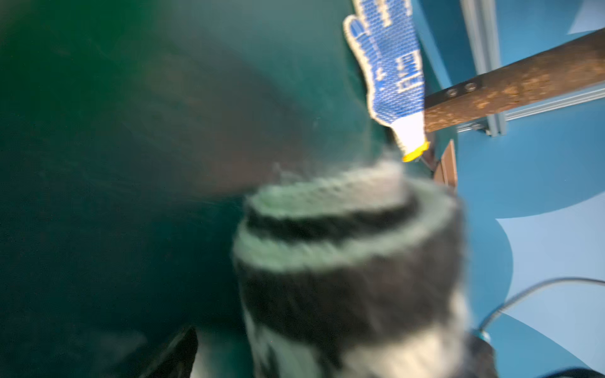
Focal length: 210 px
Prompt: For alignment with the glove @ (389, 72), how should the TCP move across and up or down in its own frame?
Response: 3.7 inches right, 4.0 inches up

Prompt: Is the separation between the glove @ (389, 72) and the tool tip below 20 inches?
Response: Yes

